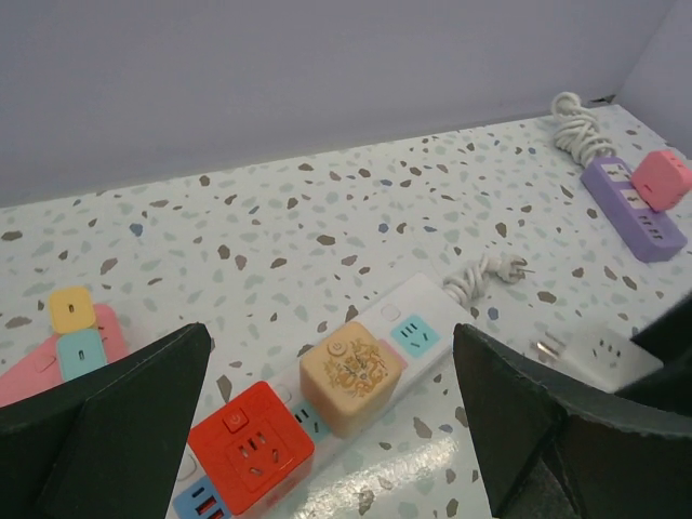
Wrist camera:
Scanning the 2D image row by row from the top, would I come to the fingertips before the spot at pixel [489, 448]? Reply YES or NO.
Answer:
YES
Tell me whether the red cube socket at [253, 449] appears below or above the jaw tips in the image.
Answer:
below
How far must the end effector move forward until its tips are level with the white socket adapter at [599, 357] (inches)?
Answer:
2.9 inches
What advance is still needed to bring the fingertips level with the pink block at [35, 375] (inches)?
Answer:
2.6 inches
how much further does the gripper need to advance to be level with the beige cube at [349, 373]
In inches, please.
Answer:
2.2 inches
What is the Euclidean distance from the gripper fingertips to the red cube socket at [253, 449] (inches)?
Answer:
5.8 inches
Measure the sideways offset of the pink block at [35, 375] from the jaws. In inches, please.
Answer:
left by 9.1 inches
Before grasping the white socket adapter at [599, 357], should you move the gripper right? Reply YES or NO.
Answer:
YES
